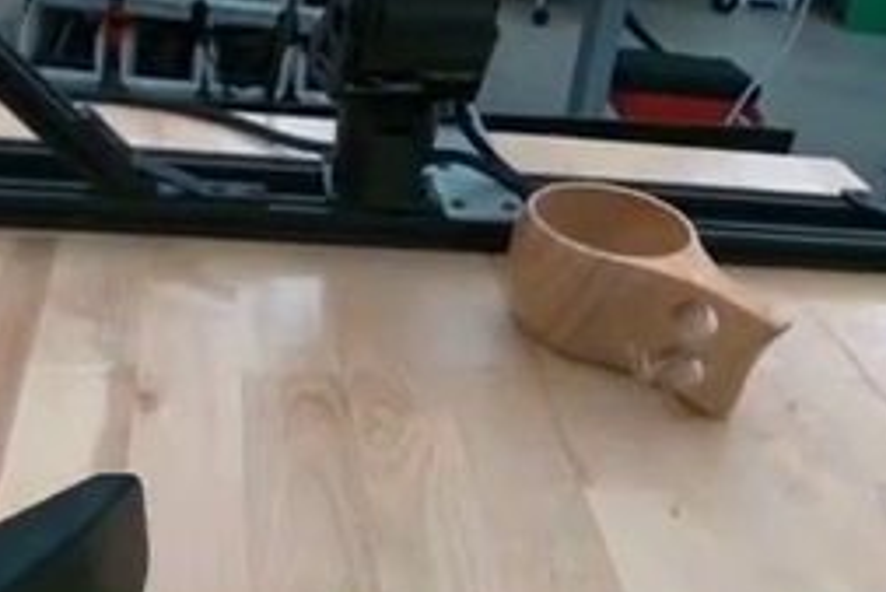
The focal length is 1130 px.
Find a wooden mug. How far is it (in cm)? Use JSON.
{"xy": [628, 303], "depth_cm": 53.4}
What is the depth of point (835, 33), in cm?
449.8
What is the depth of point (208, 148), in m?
0.71
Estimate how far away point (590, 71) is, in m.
2.67
